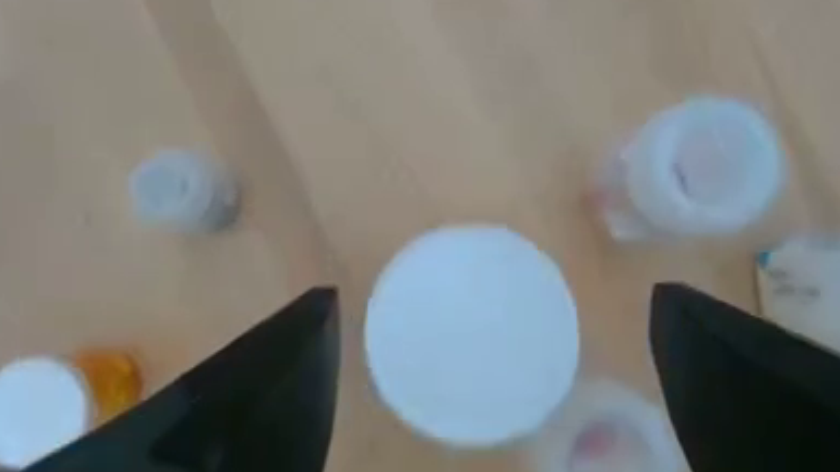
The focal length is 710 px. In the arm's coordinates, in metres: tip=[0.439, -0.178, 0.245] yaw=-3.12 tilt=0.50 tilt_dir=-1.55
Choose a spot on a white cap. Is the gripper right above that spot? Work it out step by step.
White cap: at (471, 333)
Spot straight below the gripper: (490, 318)
Offset right in the picture ≈ -0.004 m
Offset up in the picture ≈ -0.003 m
Picture right, in the arm's axes = (cos(yaw), sin(yaw)) = (cos(-3.12), sin(-3.12)) = (-1.000, -0.022)
Picture up, in the arm's axes = (-sin(yaw), cos(yaw)) = (0.022, -1.000)
Move = offset right × picture right + offset up × picture up = -0.004 × (-1.000, -0.022) + (-0.003) × (0.022, -1.000) = (0.004, 0.003) m
Goal = tip + move = (0.439, -0.178) + (0.004, 0.003) = (0.443, -0.175) m
Distance to move = √(0.004² + 0.003²) = 0.005 m
Lined up (within 0.02 m)? 0.005 < 0.02, so yes
